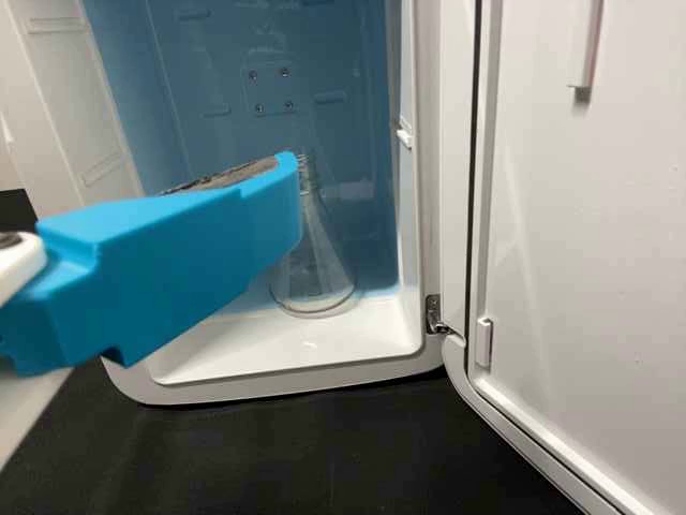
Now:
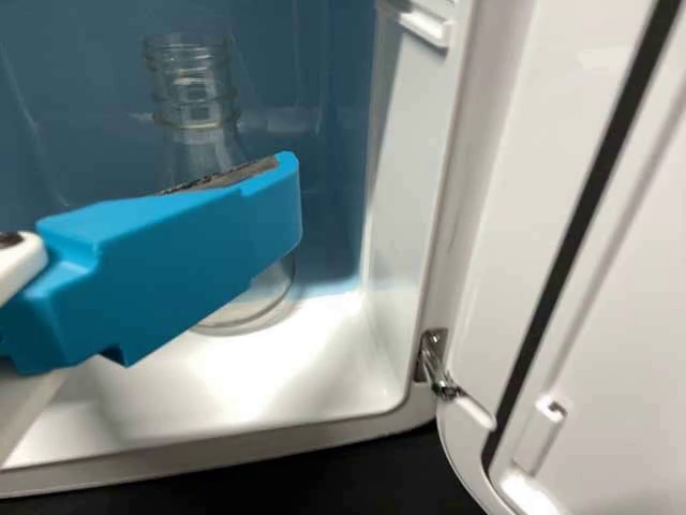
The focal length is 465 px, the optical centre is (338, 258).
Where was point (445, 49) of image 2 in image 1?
[410, 148]
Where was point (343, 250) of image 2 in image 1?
[390, 269]
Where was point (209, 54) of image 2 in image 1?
[306, 156]
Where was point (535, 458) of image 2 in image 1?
[486, 357]
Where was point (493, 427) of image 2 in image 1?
[465, 345]
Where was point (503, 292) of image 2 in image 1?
[454, 261]
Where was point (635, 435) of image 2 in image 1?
[517, 322]
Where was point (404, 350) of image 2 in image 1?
[418, 311]
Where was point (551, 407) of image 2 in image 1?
[485, 320]
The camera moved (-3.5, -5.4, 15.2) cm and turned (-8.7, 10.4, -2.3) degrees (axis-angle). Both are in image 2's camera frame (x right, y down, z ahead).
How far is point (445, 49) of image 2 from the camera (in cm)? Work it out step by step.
In image 1: (410, 148)
Lens distortion: small
Without the rotation = (410, 148) rotated by (8.7, -10.4, 2.3) degrees = (332, 73)
Parallax in x = 332 − 445 = -113 px
Pixels from centre = 332 − 338 = -6 px
Depth = (focal length × move right − pixels from centre × move ahead) / parallax = (465 × (-3.5) − (-6) × 15.2) / (-113) = (-1627.5 − (-91.2)) / (-113) = -1536.3 / (-113) = 13.6 cm
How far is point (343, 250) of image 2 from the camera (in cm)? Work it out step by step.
In image 1: (390, 269)
Lens distortion: small
Without the rotation = (390, 269) rotated by (8.7, -10.4, 2.3) degrees = (306, 198)
Parallax in y = 198 − 250 = -52 px
Pixels from centre = 198 − 258 = -60 px
Depth = (focal length × move down − pixels from centre × move ahead) / parallax = (465 × (-5.4) − (-60) × 15.2) / (-52) = (-2511 − (-912)) / (-52) = -1599 / (-52) = 30.8 cm
